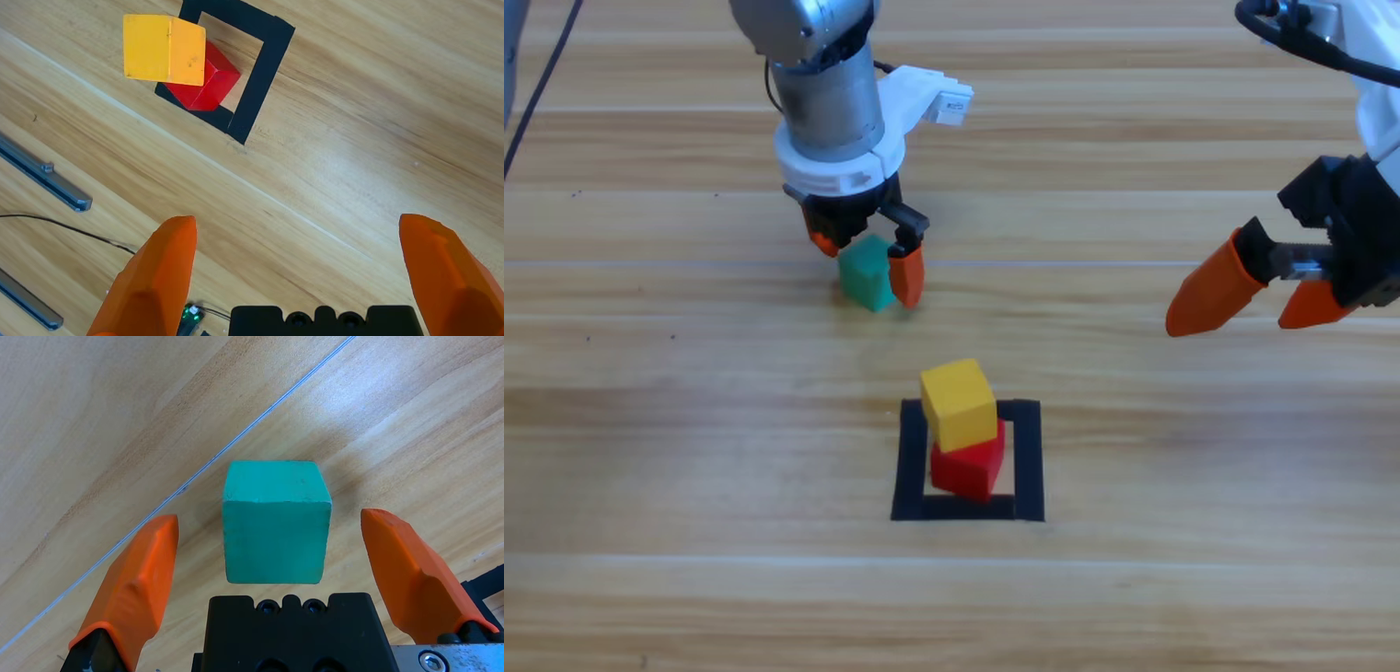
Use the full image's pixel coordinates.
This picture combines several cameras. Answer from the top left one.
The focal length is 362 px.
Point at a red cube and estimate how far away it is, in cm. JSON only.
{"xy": [206, 82], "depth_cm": 26.7}
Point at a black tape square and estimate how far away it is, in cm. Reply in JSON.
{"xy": [261, 63], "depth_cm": 29.0}
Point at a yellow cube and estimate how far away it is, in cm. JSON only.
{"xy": [164, 48], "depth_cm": 22.8}
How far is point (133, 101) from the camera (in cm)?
34.4
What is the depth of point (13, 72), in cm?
39.0
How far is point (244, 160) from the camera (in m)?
0.318
